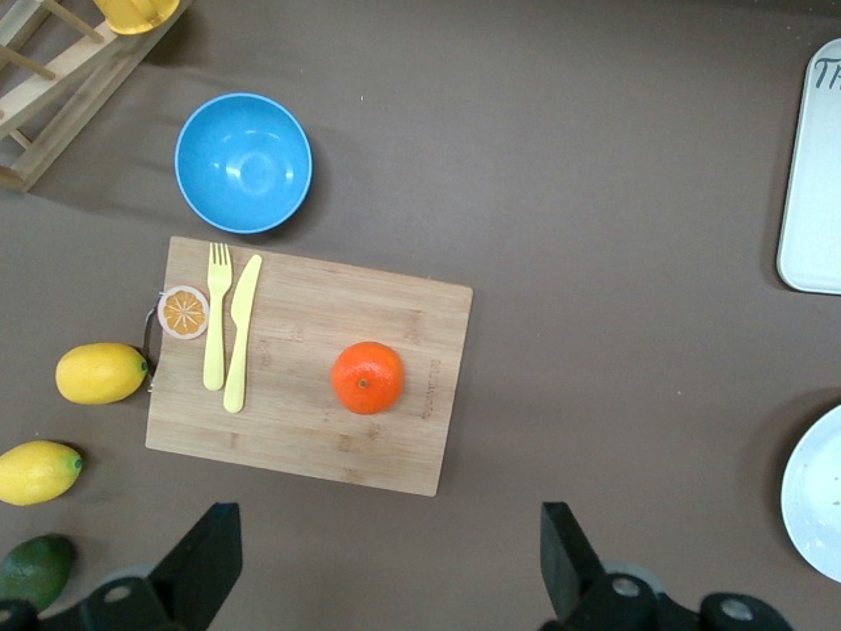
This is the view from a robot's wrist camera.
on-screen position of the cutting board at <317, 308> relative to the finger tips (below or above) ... above
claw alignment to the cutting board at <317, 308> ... left 10.6 cm, up 4.2 cm
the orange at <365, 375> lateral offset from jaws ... left 4.8 cm
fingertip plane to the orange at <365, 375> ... 33.5 cm
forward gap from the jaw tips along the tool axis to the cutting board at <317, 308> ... 39.2 cm
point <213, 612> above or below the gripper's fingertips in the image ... below
